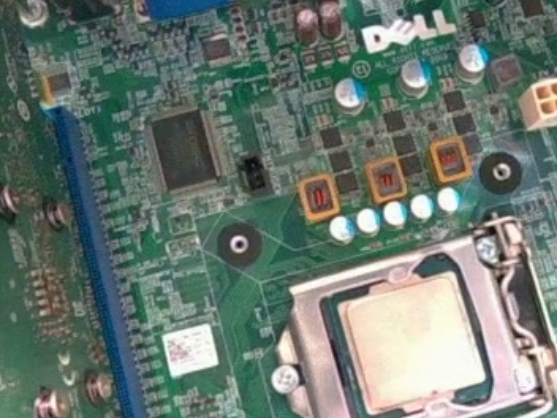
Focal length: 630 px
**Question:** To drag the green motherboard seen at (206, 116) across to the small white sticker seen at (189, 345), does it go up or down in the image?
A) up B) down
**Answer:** B)

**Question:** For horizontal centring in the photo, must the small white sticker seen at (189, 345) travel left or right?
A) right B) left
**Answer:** A)

